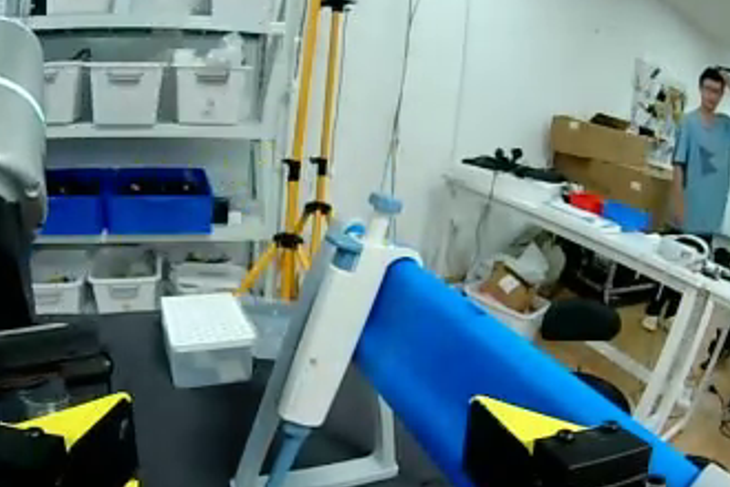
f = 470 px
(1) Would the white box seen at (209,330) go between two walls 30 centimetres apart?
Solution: yes
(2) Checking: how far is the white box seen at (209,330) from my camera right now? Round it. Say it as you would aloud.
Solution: fifty-six centimetres
